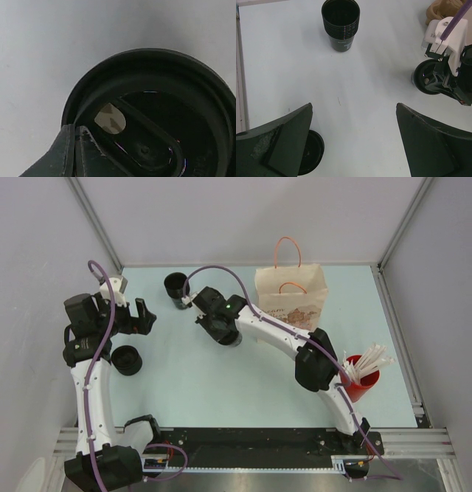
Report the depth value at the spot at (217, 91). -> ~15.7cm
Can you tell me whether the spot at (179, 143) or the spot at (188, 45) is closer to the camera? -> the spot at (179, 143)
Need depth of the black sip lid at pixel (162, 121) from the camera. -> ~15.5cm
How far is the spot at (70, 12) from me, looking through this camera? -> ~22.5cm
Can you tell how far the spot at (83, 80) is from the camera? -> ~15.8cm
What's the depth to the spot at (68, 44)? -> ~23.1cm
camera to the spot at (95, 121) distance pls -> ~15.6cm
